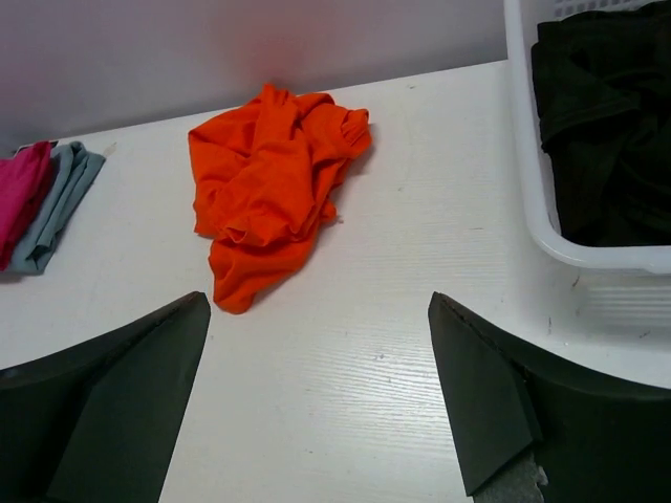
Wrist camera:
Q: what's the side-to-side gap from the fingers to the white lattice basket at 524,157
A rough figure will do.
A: Roughly 14 cm to the right for the white lattice basket at 524,157.
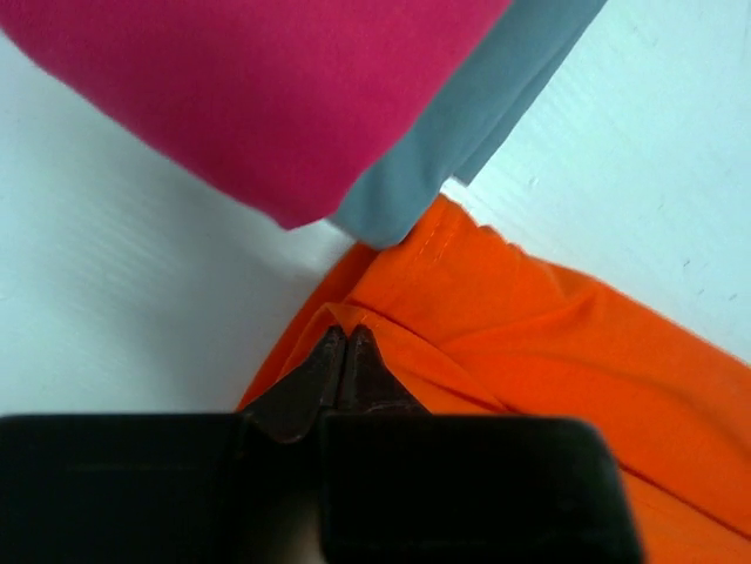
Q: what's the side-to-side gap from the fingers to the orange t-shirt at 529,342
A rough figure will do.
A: Roughly 8 cm to the right for the orange t-shirt at 529,342.
